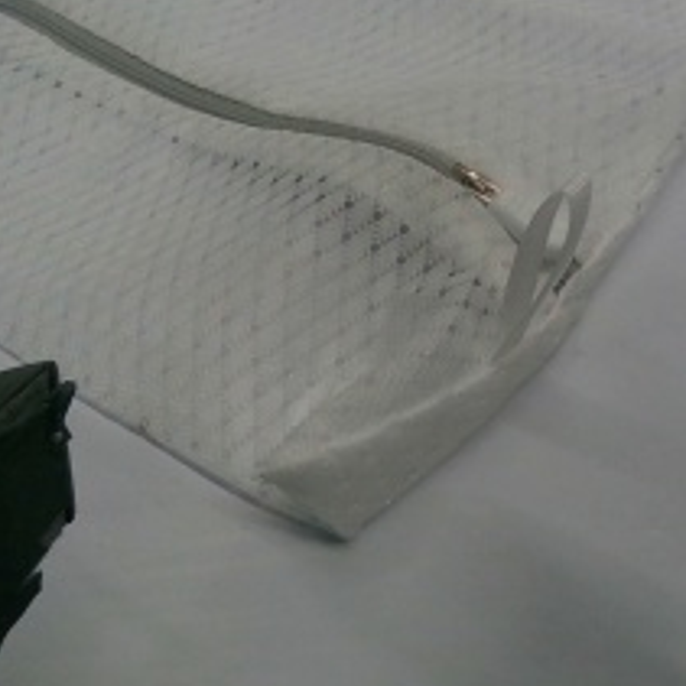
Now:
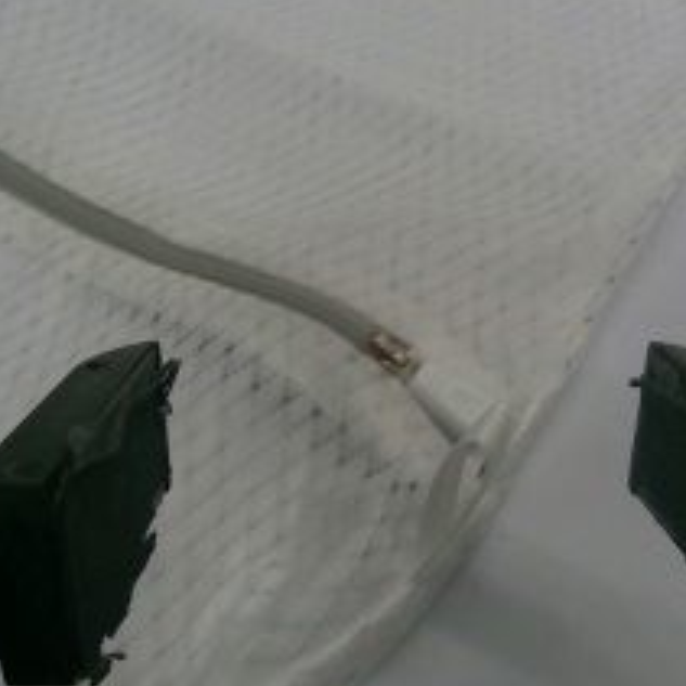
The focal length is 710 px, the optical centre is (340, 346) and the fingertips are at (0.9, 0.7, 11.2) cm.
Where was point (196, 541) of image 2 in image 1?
[292, 336]
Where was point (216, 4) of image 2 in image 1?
out of view
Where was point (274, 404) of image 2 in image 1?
[366, 220]
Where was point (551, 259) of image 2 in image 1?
[622, 118]
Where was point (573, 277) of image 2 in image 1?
[644, 134]
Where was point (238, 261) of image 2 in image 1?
[329, 120]
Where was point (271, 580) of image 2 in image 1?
[362, 369]
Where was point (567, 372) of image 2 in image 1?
[638, 213]
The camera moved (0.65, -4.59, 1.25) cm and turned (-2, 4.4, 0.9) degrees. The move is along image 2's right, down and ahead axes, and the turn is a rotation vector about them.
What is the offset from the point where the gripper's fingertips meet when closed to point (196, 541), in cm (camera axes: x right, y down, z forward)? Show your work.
Same point in image 1: (292, 336)
Lens distortion: small
Corrected for the turn = (292, 336) rotated by (2, -4.4, -0.9) degrees = (236, 312)
Parallax in y = 312 - 541 = -229 px
Pixels from centre = 312 - 346 = -34 px
Depth = (focal length * move down - pixels from centre * move ahead) / parallax = (710 * (-4.59) - (-34) * 1.25) / (-229) = (-3258.9 - (-42.5)) / (-229) = -3216.4 / (-229) = 14.0 cm
Right of the camera = (x - centre x) * depth / focal length = (196 - 340) * 14.0 / 710 = -2.8 cm
Down from the camera = (y - centre y) * depth / focal length = (541 - 346) * 14.0 / 710 = 3.8 cm
Offset = (right, down, depth) - fingertips = (-2.8, 3.8, 14.0) - (0.9, 0.7, 11.2) = (-3.7, 3.1, 2.8) cm
If I closed now, would that point be between the fingertips? no
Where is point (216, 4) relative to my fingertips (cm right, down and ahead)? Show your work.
Same point in image 1: out of view, so can't triangulate
Estimated depth: about 22.9 cm
Right of the camera = (x - centre x) * depth / focal length = (216 - 340) * 22.9 / 710 = -4.0 cm
Down from the camera = (y - centre y) * depth / focal length = (4 - 346) * 22.9 / 710 = -11.0 cm
Offset = (right, down, depth) - fingertips = (-4.0, -11.0, 22.9) - (0.9, 0.7, 11.2) = (-4.9, -11.7, 11.7) cm
If I closed now, would that point be between the fingertips? no
